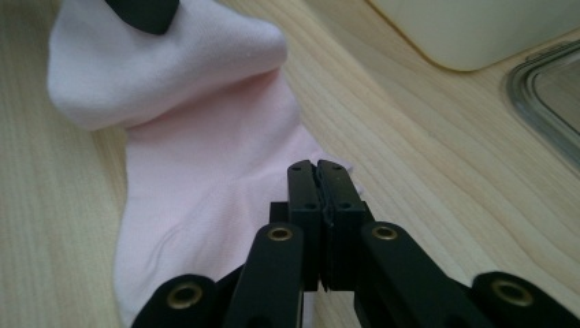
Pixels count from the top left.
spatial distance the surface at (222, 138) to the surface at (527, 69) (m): 0.187
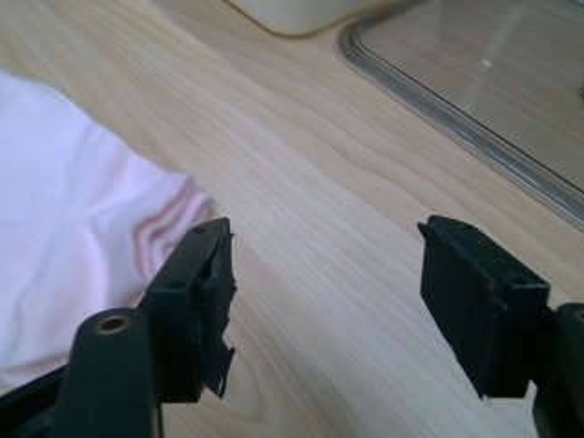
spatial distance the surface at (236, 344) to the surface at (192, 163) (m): 0.093
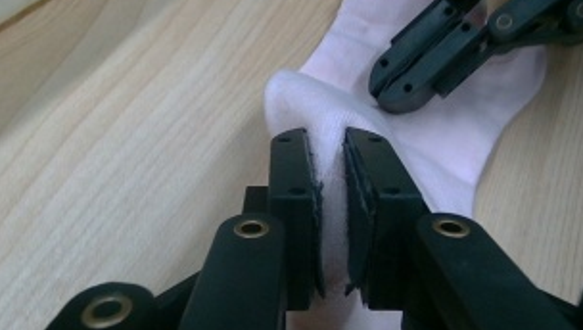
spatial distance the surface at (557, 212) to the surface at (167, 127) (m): 0.150
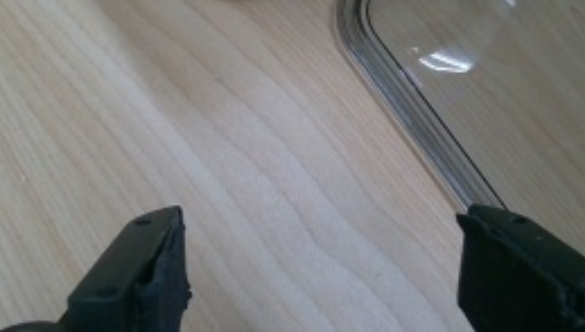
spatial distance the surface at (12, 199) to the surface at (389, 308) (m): 0.126
